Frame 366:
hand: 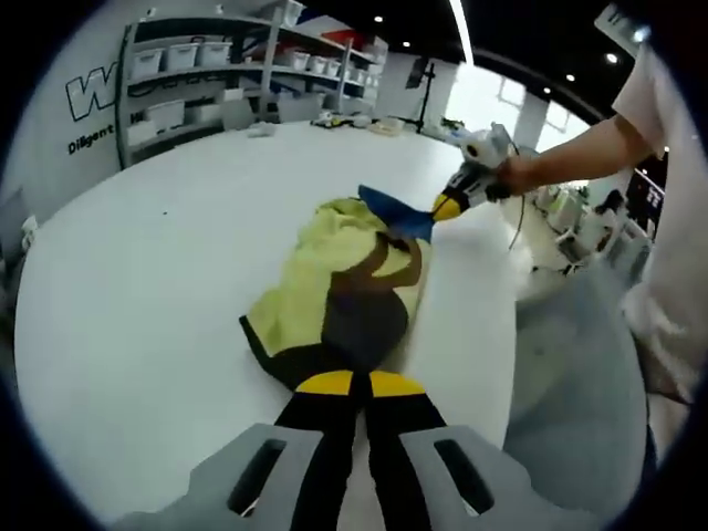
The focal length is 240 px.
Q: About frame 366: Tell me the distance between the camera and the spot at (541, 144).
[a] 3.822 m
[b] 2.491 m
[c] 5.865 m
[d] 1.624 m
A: a
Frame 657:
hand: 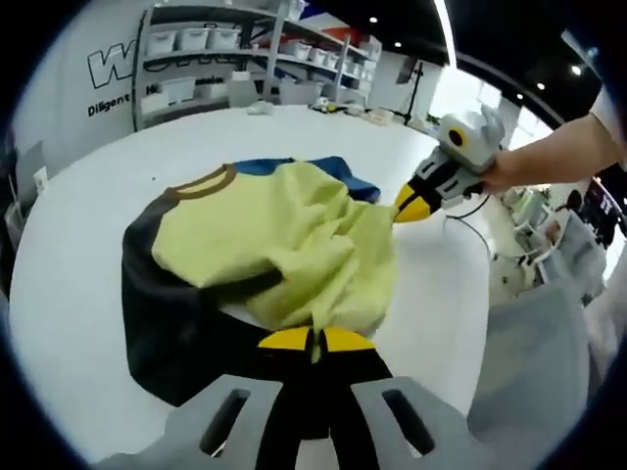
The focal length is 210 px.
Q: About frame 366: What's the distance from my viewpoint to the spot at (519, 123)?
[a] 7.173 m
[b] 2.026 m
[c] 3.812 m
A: c
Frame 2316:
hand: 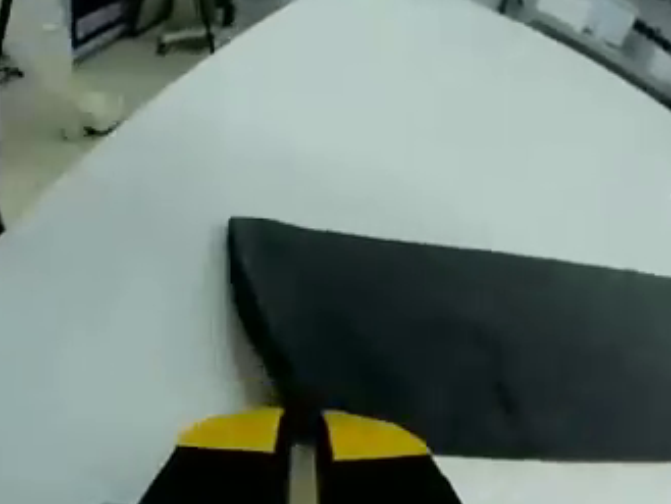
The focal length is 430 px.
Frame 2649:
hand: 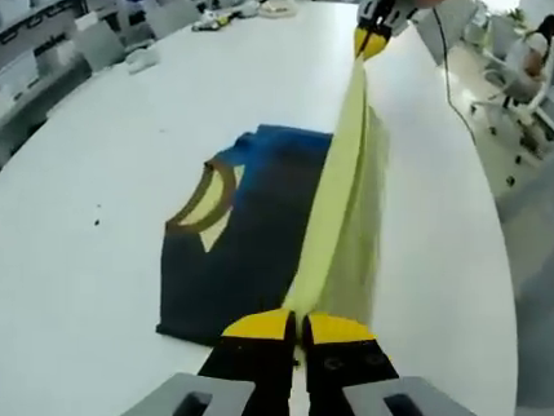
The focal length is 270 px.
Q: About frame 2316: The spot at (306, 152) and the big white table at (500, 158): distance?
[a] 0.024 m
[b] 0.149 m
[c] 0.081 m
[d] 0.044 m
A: b
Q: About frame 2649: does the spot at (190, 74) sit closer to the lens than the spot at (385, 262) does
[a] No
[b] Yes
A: a
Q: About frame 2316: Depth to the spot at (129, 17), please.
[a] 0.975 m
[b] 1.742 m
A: b
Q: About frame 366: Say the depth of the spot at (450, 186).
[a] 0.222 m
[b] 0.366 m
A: b
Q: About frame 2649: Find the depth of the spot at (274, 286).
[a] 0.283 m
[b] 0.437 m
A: a
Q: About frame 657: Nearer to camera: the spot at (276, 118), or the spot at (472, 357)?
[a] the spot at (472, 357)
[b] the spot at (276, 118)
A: a
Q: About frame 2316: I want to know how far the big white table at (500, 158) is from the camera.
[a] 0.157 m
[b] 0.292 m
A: b
